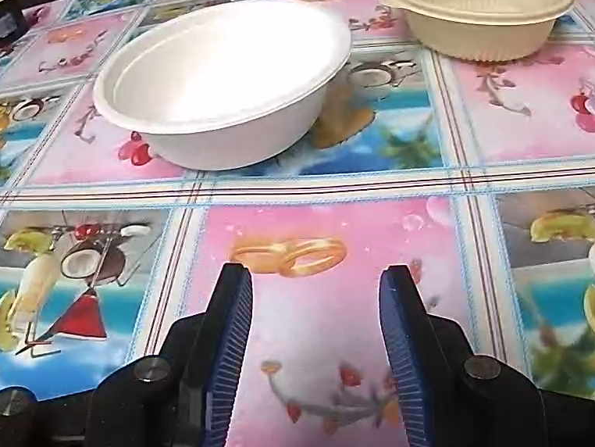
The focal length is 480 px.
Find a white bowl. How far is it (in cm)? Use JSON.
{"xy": [222, 86], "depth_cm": 31.9}
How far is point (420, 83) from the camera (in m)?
0.316
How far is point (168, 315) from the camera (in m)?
0.203
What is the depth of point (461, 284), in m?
0.196
